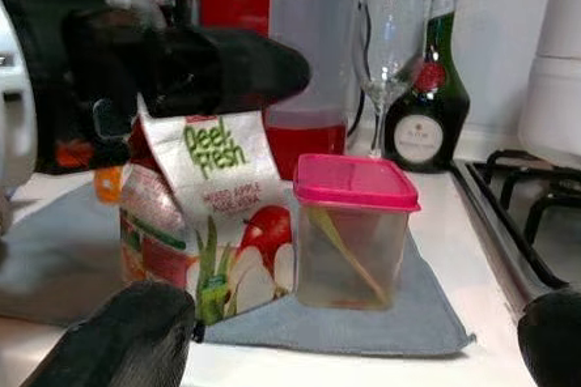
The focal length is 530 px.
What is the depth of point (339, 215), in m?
0.27
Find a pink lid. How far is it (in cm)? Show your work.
Pixel: (329, 178)
Edge pixels: (295, 176), (414, 188)
Size in pixels = √((414 - 295)² + (188 - 176)²) = 120 px
Actual size ≈ 6.4 cm
Depth = focal length × actual size / size in pixels = 530 × 6.4 / 120 = 28.3 cm
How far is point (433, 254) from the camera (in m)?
0.37
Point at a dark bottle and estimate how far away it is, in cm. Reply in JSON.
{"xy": [425, 119], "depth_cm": 60.0}
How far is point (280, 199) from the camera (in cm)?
27.7
